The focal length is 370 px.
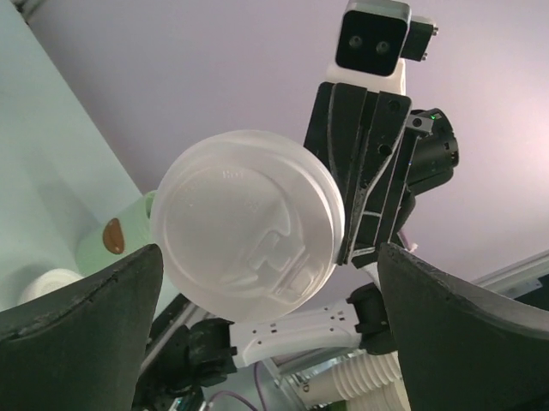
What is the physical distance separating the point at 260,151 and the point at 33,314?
0.311 feet

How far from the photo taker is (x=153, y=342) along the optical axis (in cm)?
62.7

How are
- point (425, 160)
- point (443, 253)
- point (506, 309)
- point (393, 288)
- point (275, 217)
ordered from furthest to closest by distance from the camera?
point (443, 253) → point (425, 160) → point (275, 217) → point (393, 288) → point (506, 309)

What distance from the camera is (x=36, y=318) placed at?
76 mm

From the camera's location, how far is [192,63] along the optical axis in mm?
776

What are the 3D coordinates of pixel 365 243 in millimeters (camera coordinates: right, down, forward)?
(59, 25, 237)

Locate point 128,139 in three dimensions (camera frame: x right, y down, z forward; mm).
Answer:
(-339, -152, 849)

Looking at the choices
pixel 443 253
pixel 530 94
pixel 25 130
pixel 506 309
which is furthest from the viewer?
pixel 443 253

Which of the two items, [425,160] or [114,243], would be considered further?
[114,243]

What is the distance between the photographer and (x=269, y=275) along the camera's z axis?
0.525 feet

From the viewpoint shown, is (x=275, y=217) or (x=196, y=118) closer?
(x=275, y=217)

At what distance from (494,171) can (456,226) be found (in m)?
0.13

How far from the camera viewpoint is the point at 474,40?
26.37 inches

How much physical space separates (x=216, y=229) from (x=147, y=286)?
0.04 m

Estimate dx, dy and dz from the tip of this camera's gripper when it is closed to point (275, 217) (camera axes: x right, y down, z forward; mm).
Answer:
(3, -13, 3)

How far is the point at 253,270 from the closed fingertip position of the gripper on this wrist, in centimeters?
1.6

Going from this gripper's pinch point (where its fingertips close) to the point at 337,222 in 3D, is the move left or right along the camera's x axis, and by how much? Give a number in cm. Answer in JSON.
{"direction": "right", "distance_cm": 2.9}

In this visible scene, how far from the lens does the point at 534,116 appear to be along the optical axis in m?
0.69

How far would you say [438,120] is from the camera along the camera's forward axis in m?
0.31

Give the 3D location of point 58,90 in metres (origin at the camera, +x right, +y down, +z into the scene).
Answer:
(-0.436, -0.233, 0.737)

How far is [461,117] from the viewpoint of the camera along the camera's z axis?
710 mm

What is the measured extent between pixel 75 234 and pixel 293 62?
0.52 m

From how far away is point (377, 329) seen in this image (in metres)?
0.53

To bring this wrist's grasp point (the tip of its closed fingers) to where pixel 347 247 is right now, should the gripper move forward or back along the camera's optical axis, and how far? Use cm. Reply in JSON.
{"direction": "forward", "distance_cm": 2.1}

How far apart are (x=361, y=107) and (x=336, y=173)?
0.172ft

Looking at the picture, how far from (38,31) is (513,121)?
39.93 inches

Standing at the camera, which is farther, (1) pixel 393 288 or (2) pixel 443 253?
(2) pixel 443 253
